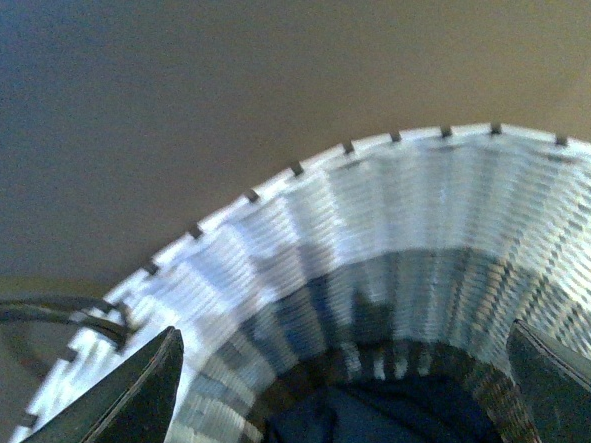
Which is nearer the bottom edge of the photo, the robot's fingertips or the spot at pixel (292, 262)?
the robot's fingertips
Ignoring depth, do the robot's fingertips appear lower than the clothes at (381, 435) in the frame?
no
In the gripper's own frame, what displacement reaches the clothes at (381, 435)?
8.0 cm right, then 33.5 cm down, then 20.0 cm forward
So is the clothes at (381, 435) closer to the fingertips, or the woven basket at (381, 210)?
the woven basket
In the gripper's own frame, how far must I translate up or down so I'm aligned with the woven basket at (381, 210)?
6.4 cm down
